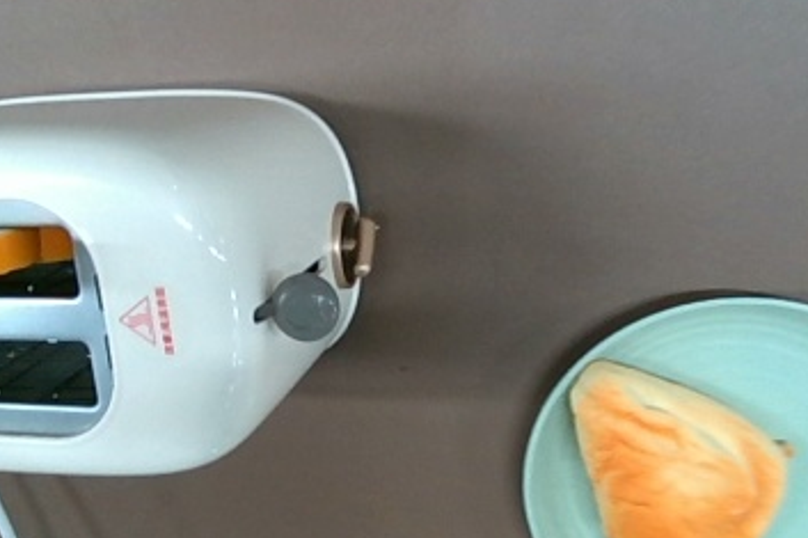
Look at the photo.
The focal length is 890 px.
How wide is the toaster button at (310,305), for grasping purposes, in inches?
1 in
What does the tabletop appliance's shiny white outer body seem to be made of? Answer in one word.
Plastic
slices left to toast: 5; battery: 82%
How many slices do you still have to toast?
5 slices
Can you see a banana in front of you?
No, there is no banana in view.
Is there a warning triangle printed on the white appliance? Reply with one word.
Yes
